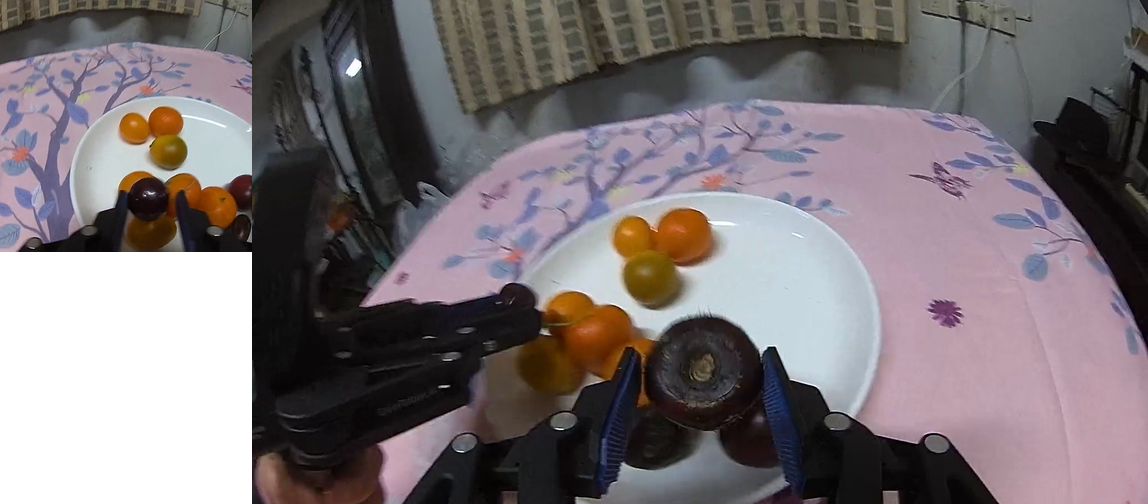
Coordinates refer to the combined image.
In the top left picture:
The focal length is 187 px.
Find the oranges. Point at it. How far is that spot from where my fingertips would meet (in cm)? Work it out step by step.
Where the fingertips would meet: pixel (150, 199), depth ~ 13.1 cm
Oranges: pixel (165, 121), depth ~ 22.5 cm
Ahead = object depth - fingertip depth = 22.5 - 13.1 = 9.4 cm
Right of the fingertips ~ 1.8 cm
Down from the fingertips ~ -7.0 cm
Distance = sqrt(ahead**2 + right**2 + down**2) = sqrt(9.4**2 + 1.8**2 + (-7.0)**2) = 11.9 cm
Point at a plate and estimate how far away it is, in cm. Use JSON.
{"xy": [93, 145], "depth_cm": 20.1}
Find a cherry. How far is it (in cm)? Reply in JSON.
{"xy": [148, 199], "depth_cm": 10.9}
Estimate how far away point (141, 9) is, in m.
0.708
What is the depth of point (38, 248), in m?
0.061
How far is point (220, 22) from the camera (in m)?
0.838
